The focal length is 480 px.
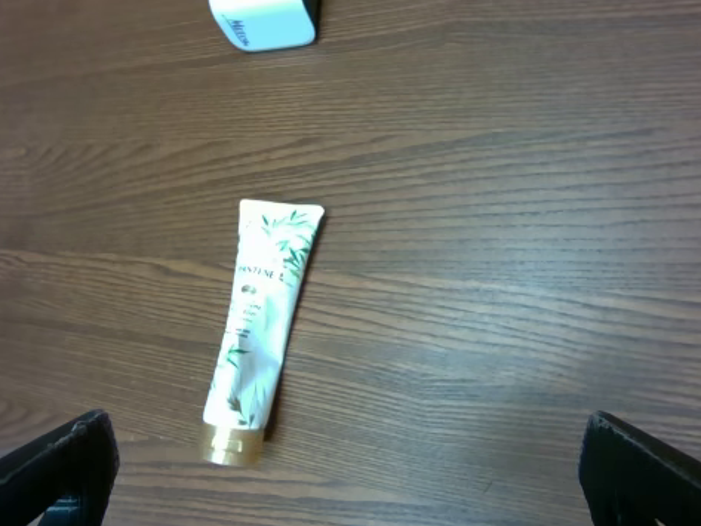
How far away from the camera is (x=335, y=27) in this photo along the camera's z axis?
1.469 feet

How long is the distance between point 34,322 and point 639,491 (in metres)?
0.574

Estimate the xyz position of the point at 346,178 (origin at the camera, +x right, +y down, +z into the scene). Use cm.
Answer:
(-0.4, -7.3, 41.6)

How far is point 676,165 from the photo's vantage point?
1.102 ft

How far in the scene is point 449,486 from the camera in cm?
34.6

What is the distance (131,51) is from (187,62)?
0.085 m

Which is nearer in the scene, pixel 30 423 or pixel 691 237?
pixel 691 237

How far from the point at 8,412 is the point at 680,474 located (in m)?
0.602

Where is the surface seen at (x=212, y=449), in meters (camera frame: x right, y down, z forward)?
(-0.101, 0.137, 0.350)

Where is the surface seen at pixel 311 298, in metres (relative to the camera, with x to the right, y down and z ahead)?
(-0.033, 0.030, 0.406)

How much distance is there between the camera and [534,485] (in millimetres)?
329

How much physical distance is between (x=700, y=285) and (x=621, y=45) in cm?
18.7

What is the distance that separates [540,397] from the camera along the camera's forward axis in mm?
338

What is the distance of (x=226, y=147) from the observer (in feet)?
1.522

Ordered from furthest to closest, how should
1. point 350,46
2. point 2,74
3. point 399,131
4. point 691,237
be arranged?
1. point 2,74
2. point 350,46
3. point 399,131
4. point 691,237

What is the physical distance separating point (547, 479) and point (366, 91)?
0.337 m

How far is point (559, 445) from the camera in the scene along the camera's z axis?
329 millimetres

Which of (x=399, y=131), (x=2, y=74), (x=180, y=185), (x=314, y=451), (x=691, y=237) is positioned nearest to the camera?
(x=691, y=237)

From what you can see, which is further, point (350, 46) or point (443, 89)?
point (350, 46)

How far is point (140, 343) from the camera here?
45.5cm

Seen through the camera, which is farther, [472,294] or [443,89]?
[443,89]

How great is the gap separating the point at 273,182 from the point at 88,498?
373 mm

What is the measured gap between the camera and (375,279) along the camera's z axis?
0.392m
